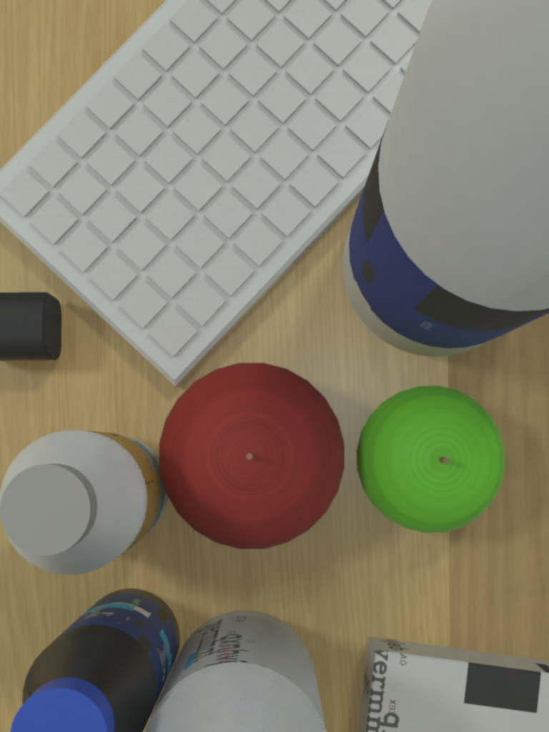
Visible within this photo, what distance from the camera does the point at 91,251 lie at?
0.434m

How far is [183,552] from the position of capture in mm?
441

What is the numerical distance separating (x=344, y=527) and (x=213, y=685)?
0.471 ft

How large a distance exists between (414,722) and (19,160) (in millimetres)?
309

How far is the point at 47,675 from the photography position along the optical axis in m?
0.316

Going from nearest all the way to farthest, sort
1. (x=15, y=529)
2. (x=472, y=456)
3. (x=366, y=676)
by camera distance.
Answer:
(x=15, y=529)
(x=472, y=456)
(x=366, y=676)

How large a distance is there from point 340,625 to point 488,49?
30.5 centimetres

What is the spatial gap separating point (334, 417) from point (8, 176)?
0.624 ft

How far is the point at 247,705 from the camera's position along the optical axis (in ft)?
0.996

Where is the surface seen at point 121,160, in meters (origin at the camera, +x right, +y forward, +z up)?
(-0.071, 0.438, 0.095)

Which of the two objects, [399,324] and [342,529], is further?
[342,529]

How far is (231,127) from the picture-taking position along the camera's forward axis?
439 millimetres

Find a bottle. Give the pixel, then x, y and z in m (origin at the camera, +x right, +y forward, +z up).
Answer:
[81, 499], at (-0.064, 0.313, -0.044)

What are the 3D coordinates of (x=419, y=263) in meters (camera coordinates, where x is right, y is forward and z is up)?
(0.044, 0.290, 0.032)

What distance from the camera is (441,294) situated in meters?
0.302

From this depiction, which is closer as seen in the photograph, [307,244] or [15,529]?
[15,529]

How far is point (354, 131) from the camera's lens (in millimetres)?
439

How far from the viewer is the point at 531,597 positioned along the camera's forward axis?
0.439 meters
